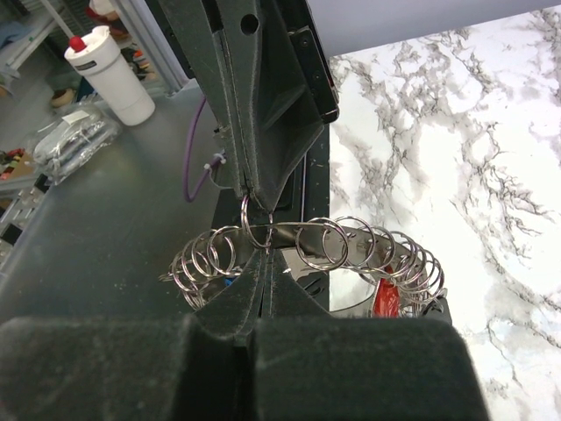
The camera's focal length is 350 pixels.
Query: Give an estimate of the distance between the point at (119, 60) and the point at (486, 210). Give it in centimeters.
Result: 63.6 centimeters
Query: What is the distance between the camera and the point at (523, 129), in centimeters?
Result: 42.7 centimeters
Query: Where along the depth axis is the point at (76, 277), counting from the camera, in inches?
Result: 19.6 inches
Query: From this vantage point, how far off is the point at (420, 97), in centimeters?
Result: 51.3 centimeters
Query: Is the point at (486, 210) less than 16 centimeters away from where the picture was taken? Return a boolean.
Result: false
